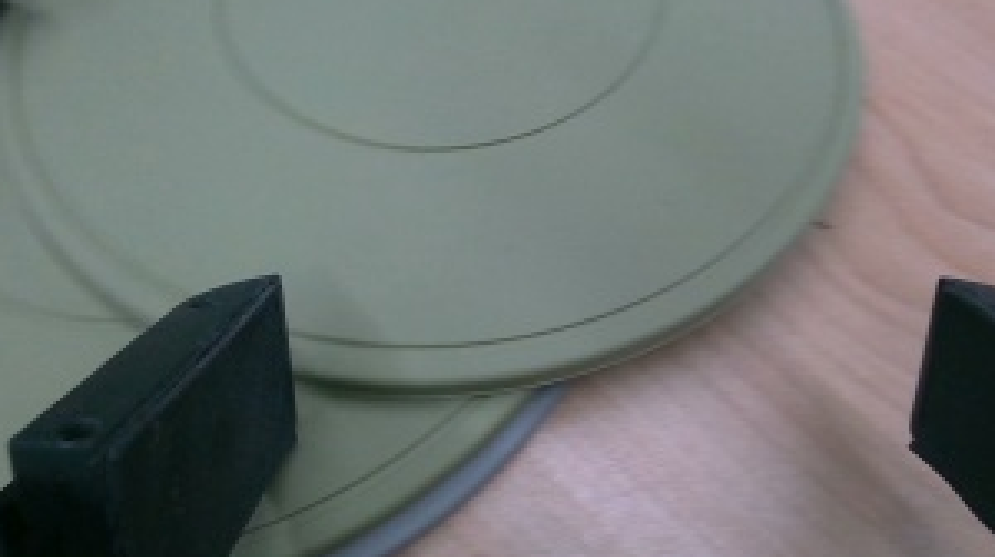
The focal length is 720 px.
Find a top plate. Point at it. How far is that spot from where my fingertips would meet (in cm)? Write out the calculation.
Where the fingertips would meet: pixel (599, 303), depth ≈ 11.2 cm
Top plate: pixel (439, 77), depth ≈ 13.3 cm
Ahead = object depth - fingertip depth = 13.3 - 11.2 = 2.1 cm
Right of the fingertips ≈ -2.8 cm
Down from the fingertips ≈ -4.0 cm
Straight-line distance = sqrt(ahead^2 + right^2 + down^2) = sqrt(2.1^2 + (-2.8)^2 + (-4.0)^2) = 5.3 cm
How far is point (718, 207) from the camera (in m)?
0.124
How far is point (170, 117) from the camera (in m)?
0.125
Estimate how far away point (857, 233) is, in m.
0.131
